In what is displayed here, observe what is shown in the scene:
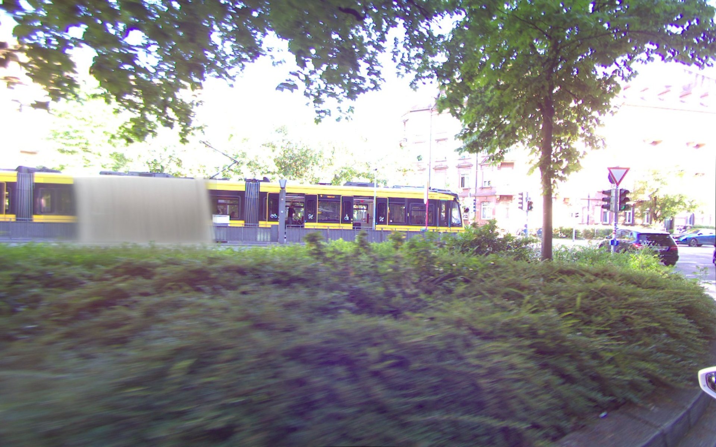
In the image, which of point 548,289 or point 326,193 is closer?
point 548,289

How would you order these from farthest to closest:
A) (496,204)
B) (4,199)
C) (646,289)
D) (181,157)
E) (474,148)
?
(496,204), (181,157), (4,199), (474,148), (646,289)

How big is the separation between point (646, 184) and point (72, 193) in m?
49.9

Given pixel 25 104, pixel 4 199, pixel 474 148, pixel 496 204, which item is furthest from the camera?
pixel 496 204

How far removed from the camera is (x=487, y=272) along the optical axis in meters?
5.18

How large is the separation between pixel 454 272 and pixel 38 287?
17.1ft

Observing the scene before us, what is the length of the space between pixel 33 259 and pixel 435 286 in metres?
5.55

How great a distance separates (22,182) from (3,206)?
141cm

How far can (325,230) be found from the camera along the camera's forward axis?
19031 mm

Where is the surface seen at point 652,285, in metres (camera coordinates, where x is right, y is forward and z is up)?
(3.58, 4.51, -0.70)

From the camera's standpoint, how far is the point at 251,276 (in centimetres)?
444

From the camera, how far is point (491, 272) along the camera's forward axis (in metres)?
5.29

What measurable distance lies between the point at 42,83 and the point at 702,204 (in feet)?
174

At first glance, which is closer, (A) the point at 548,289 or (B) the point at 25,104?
(B) the point at 25,104

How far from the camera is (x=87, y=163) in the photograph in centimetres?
3538

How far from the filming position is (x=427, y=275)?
16.1 feet

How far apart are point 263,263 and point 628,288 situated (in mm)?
4268

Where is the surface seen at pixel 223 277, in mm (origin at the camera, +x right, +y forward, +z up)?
(-1552, 4167, -563)

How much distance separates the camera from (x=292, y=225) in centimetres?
1874

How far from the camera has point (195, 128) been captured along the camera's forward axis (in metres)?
8.80

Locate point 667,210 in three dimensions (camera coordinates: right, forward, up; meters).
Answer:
(33.74, 40.38, 1.64)

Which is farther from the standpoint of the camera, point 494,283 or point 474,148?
point 474,148

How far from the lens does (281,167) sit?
37.3 meters
